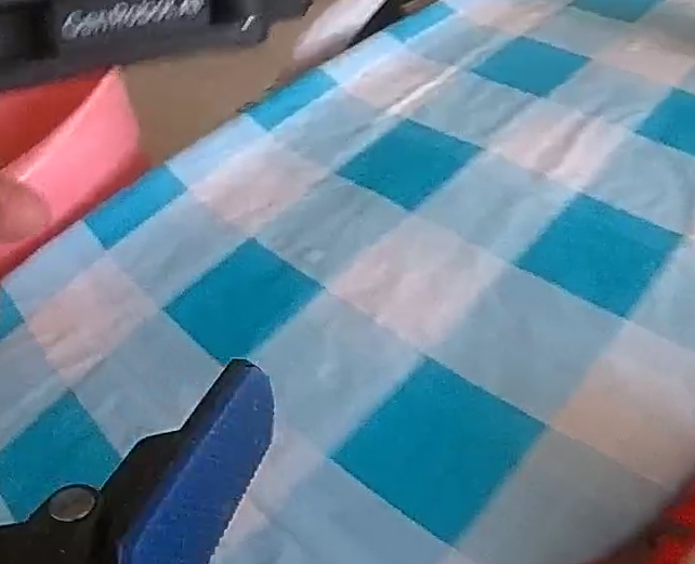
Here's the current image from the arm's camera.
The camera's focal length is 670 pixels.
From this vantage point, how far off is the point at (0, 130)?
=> 18.5 in
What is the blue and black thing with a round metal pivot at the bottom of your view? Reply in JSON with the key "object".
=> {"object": "gripper finger"}
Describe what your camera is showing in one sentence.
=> A blue and black gripper finger reaches over a teal, pale blue and white checked cloth, with part of a pink container, a fingertip and a dark object with light lettering along the upper left.
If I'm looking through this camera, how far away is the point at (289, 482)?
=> 9.0 in
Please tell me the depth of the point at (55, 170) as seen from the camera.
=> 13.1 in
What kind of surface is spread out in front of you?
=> It is a table-like surface covered with a checked cloth.
